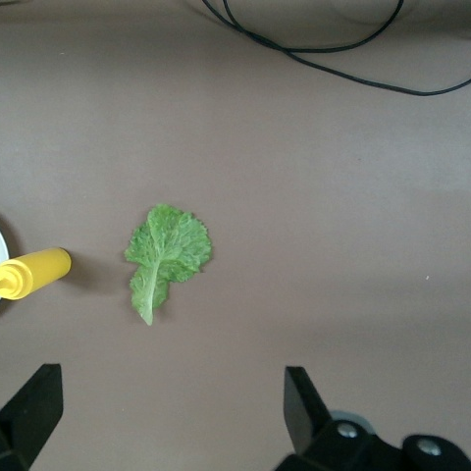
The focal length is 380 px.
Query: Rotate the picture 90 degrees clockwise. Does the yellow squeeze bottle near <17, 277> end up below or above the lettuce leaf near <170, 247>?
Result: Above
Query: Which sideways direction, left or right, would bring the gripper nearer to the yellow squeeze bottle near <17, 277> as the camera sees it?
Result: Left
